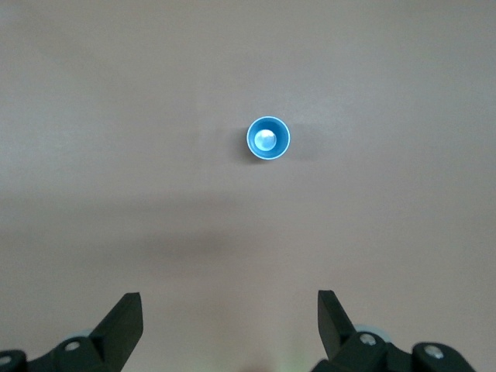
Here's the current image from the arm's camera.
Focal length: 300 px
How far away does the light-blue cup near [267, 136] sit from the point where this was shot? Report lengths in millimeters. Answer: 626
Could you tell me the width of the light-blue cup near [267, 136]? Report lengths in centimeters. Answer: 8.7
